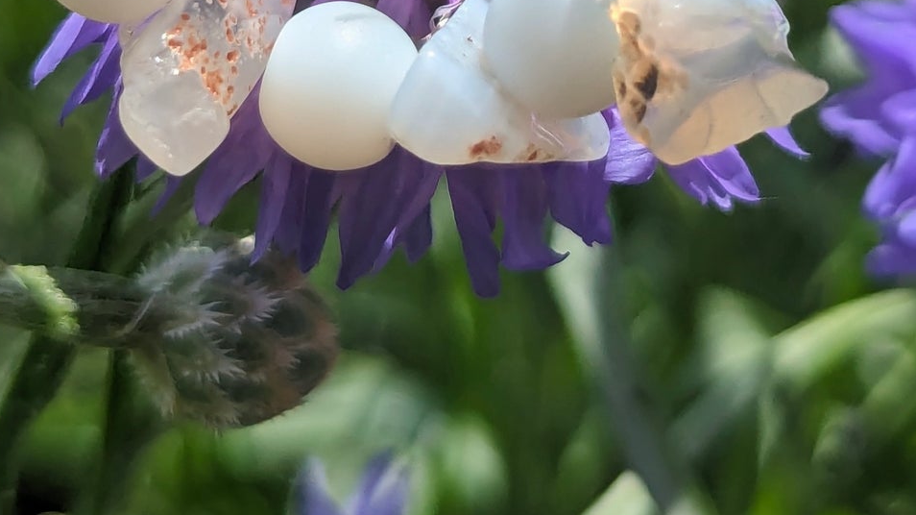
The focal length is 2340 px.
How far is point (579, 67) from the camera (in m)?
0.11
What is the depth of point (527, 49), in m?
0.11
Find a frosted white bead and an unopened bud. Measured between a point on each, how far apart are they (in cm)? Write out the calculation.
Frosted white bead: at (209, 34), depth ≈ 11.5 cm
Unopened bud: at (229, 333), depth ≈ 12.2 cm
Offset across the image ≈ 1.6 cm
Depth offset = 12.2 − 11.5 = 0.7 cm
Total distance = √(offset across the image² + depth offset²) = √(1.6² + 0.7²) = 1.7 cm
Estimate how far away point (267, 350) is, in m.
0.12
